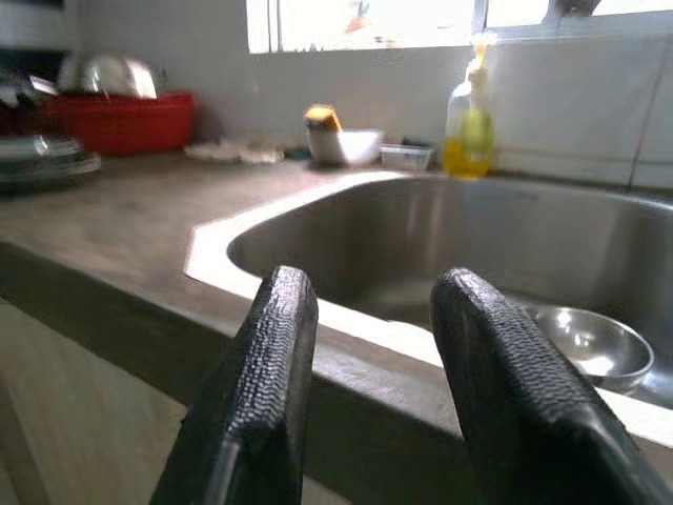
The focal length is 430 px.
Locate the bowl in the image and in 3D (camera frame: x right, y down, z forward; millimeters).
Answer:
[590, 342], at (303, 112, 512)

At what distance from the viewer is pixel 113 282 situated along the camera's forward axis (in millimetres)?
297

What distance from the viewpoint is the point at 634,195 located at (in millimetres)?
552

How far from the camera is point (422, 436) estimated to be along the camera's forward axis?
173 mm

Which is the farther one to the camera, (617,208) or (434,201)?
(434,201)

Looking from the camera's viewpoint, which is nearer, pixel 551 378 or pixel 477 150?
pixel 551 378

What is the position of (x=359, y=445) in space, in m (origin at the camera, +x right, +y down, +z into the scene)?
(0.010, 0.090, 0.196)

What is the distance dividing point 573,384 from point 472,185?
24.10 inches

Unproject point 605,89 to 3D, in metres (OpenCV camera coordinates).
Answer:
(0.360, -0.214, 0.574)

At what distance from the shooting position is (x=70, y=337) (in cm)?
35.8

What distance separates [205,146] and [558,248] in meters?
0.676

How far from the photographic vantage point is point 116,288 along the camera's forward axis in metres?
0.289

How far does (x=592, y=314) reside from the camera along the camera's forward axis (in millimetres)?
536

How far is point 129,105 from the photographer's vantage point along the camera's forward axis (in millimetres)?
785

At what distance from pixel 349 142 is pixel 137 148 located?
0.438 metres

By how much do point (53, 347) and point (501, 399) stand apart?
1.710ft

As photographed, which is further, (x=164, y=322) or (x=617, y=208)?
(x=617, y=208)

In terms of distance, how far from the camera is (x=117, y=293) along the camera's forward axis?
28.7 centimetres
